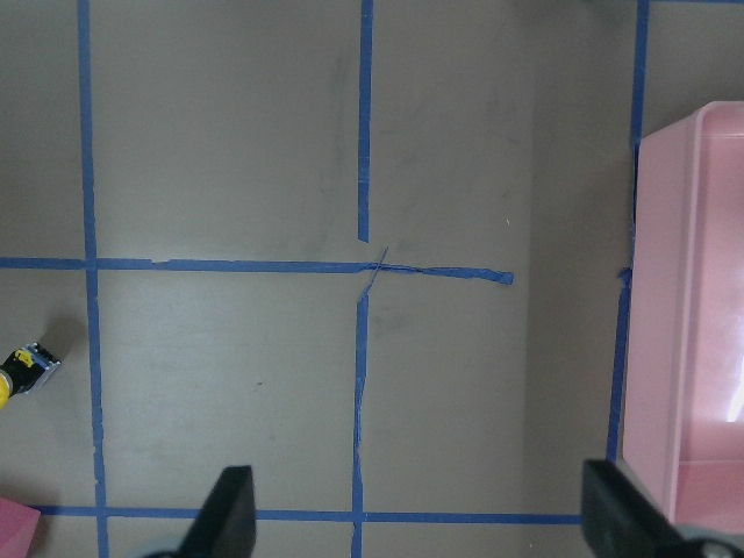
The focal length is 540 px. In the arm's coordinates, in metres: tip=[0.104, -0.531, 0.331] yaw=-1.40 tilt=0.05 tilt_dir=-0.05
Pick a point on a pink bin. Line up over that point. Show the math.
Pink bin: at (680, 290)
Going straight down, the gripper lands at: (387, 324)
Gap right in the picture: about 0.213 m
Gap up in the picture: about 0.032 m
Picture right, in the arm's axes = (cos(yaw), sin(yaw)) = (cos(-1.40), sin(-1.40)) = (0.170, -0.985)
Picture up, in the arm's axes = (-sin(yaw), cos(yaw)) = (0.985, 0.170)
Move = gap right * picture right + gap up * picture up = 0.213 * (0.170, -0.985) + 0.032 * (0.985, 0.170) = (0.068, -0.204) m
Goal = tip + move = (0.104, -0.531) + (0.068, -0.204) = (0.172, -0.735) m
Distance to move = sqrt(0.068^2 + (-0.204)^2) = 0.215 m
Lined up to begin with (within 0.02 m)? 0.215 >= 0.02, so no
